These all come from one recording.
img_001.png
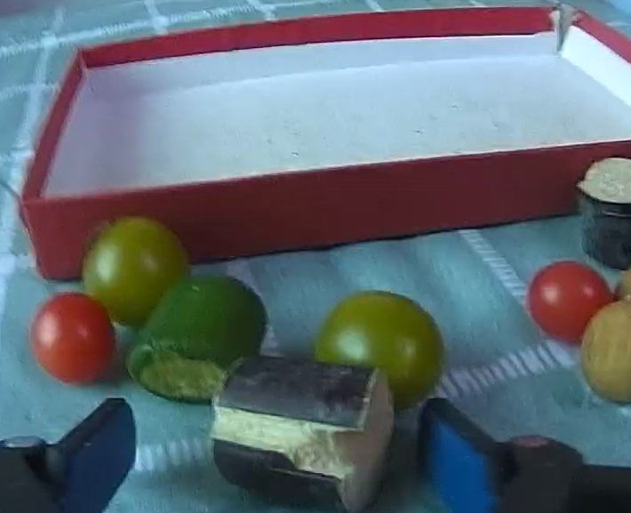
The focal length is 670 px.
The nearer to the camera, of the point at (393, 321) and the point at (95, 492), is the point at (95, 492).
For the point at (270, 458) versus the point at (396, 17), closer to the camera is the point at (270, 458).
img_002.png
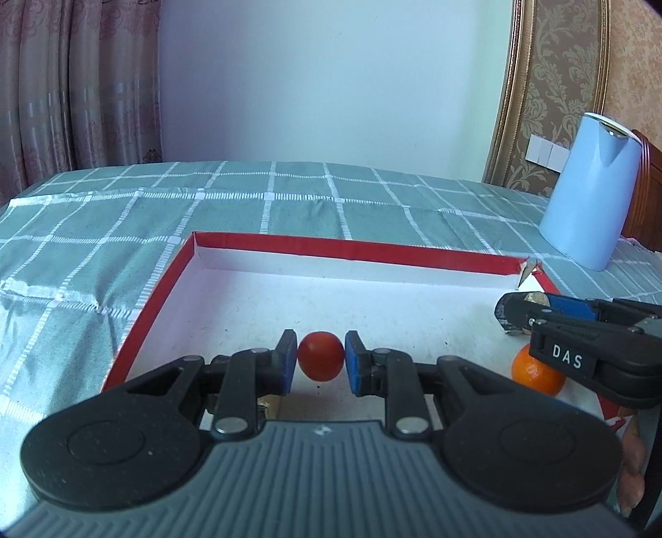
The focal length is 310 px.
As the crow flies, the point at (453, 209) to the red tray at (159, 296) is 401 mm.
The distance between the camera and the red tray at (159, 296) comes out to 180 mm.
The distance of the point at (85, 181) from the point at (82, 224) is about 189 mm.
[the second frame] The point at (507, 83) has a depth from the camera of 670 mm.
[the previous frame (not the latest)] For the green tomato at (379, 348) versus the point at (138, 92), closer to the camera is the green tomato at (379, 348).
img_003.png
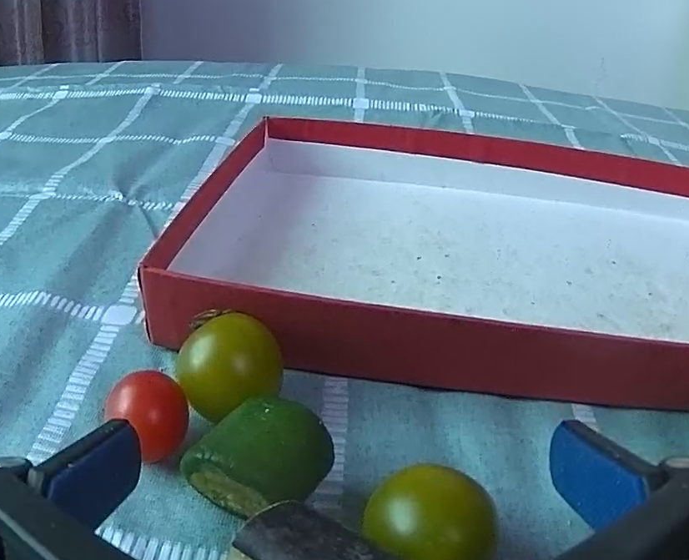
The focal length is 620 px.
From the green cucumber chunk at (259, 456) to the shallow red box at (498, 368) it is 94 mm.
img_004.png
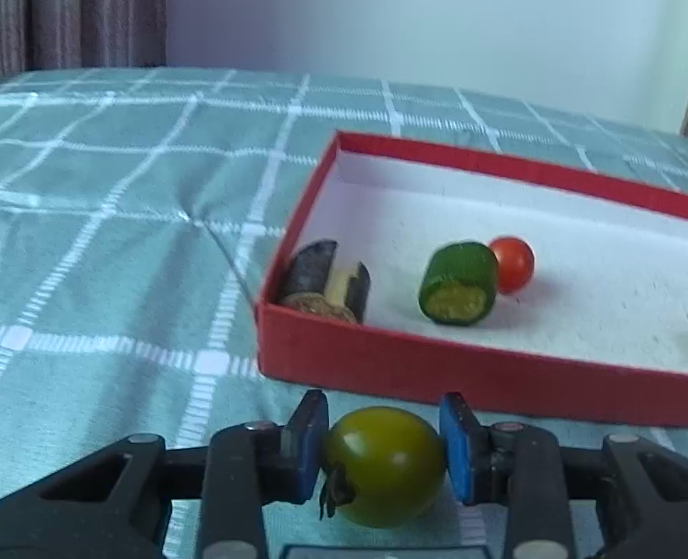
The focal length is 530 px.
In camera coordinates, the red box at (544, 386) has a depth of 169 mm.
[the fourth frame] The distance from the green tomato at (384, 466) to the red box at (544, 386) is 77 mm.
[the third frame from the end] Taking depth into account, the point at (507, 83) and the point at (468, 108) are 180 mm apart.
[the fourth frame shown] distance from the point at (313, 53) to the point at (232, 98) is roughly 746 mm
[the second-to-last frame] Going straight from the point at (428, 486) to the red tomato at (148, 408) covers 83 mm.
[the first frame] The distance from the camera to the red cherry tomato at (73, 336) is 180 mm.
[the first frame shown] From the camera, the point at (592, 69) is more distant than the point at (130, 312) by 187 mm.
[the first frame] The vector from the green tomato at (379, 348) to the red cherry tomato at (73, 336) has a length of 86 mm.
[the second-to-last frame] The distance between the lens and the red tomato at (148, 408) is 172 mm.
